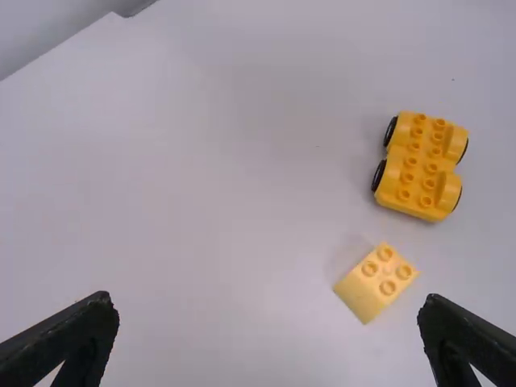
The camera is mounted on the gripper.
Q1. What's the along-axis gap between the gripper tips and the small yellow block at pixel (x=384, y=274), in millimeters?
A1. Approximately 97 millimetres

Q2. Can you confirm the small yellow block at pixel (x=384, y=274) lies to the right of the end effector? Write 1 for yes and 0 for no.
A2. 1

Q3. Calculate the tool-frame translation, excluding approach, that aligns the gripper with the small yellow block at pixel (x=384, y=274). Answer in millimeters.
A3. Right 80 millimetres, down 68 millimetres

